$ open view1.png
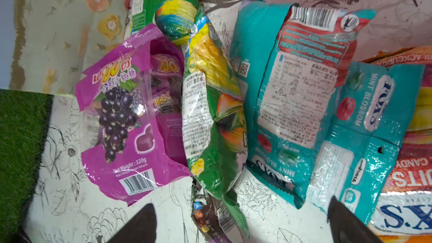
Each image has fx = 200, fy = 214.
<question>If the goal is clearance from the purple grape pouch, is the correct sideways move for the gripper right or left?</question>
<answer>Right.</answer>
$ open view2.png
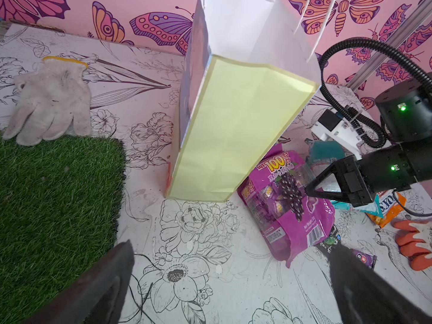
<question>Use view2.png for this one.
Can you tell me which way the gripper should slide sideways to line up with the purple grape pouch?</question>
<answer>Right.</answer>
